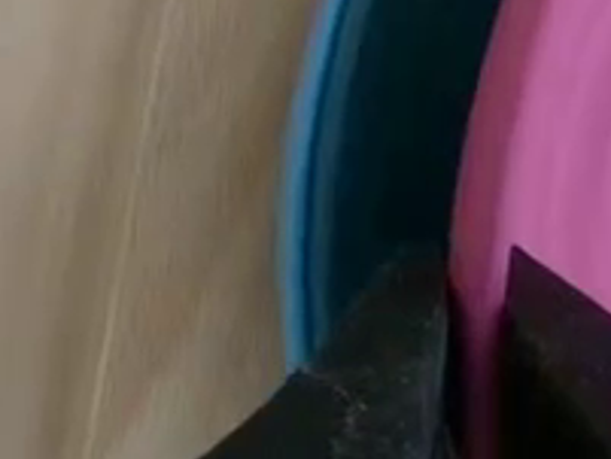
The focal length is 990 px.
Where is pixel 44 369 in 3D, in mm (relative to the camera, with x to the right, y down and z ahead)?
(-48, 25, 193)

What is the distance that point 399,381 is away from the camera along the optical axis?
74 mm

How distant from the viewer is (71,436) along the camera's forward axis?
0.642ft

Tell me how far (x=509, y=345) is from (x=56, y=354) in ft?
0.403

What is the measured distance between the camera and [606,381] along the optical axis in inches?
2.89

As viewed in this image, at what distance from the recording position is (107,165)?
0.193 meters

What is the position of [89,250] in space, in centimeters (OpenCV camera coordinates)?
(-4.1, 0.3, 19.4)

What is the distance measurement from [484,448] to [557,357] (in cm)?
2.0

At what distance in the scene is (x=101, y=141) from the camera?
0.192 metres

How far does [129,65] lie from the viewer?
0.634ft

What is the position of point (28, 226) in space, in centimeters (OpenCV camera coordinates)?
(-5.1, -0.1, 18.8)

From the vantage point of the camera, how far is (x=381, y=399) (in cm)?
7.2

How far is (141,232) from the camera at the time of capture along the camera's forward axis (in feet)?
0.643

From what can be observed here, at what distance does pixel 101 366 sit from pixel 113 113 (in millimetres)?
48

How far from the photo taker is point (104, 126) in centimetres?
19.2
